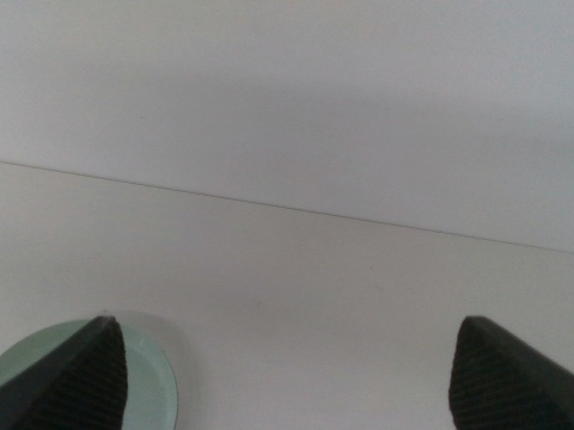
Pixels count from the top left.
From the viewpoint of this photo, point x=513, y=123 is fifty-two centimetres away.
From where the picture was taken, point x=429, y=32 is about forty-seven centimetres away.
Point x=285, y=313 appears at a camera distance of fifty-six centimetres.
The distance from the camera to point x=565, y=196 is fifty-seven centimetres.
